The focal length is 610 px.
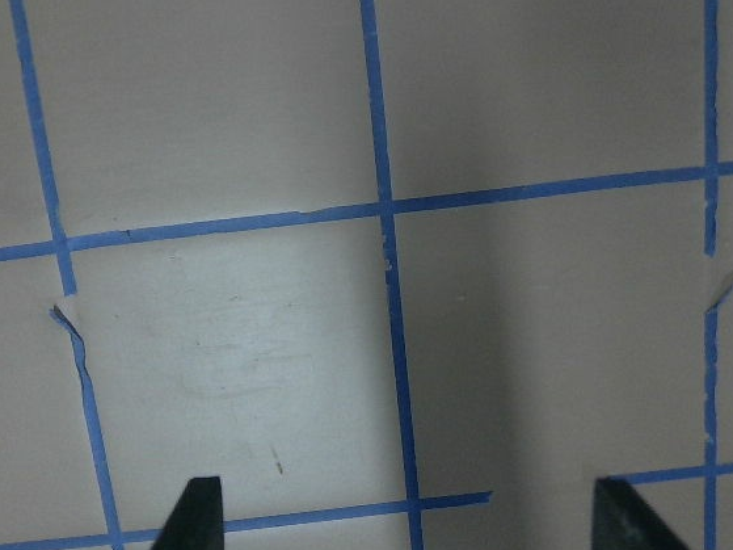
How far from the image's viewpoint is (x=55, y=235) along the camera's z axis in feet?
1.46

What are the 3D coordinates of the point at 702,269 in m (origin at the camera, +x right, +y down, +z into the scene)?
(0.256, -0.004, 0.469)

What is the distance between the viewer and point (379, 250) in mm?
457

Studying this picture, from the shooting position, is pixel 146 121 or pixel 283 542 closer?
pixel 146 121

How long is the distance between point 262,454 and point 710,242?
0.38 m

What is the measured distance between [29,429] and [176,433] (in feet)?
0.38

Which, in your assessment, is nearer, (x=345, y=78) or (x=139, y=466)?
(x=345, y=78)

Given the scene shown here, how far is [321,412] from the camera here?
0.48 m

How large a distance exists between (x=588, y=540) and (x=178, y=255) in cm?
40.3

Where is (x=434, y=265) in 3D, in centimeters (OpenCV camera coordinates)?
(5.2, -0.7, 46.1)

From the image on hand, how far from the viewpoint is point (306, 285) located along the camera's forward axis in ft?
1.51

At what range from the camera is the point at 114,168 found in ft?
1.44

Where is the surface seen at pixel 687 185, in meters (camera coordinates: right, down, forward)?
(0.239, -0.067, 0.457)

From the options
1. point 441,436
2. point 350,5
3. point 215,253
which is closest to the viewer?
point 350,5

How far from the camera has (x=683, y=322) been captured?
475mm

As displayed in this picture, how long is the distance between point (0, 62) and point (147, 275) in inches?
7.06

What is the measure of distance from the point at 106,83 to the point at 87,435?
0.27 m

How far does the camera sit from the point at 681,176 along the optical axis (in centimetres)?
45.5

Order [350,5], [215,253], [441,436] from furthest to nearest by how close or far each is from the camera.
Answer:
[441,436]
[215,253]
[350,5]

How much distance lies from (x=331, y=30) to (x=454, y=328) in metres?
0.24

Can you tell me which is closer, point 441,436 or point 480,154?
point 480,154

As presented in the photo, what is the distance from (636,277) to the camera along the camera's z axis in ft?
1.53

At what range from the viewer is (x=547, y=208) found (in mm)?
456
